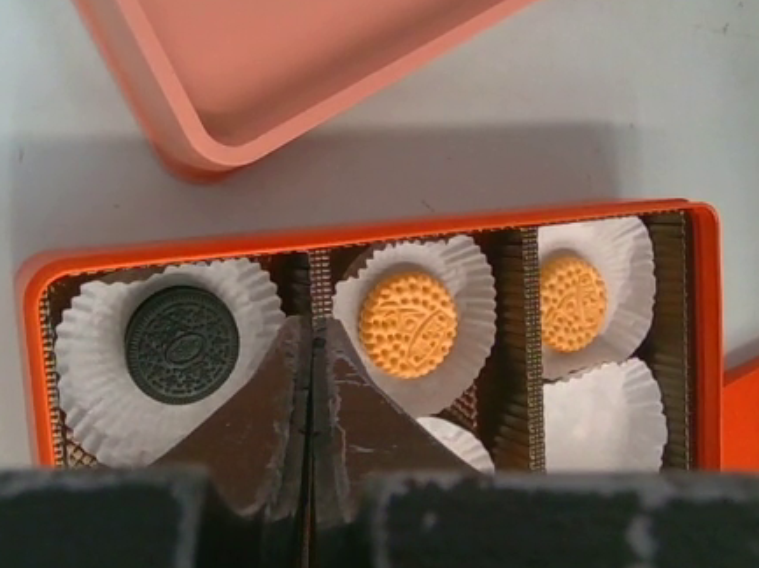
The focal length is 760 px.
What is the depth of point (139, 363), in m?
0.289
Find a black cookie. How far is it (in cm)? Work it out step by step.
Location: (179, 342)
Endpoints: (182, 286), (182, 404)
Apparent span = 404 − 286 = 118 px
Actual span ≈ 4.6 cm
Depth = focal length × actual span / apparent span = 760 × 4.6 / 118 = 29.6 cm
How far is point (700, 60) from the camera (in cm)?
44.0
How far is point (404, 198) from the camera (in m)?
0.358
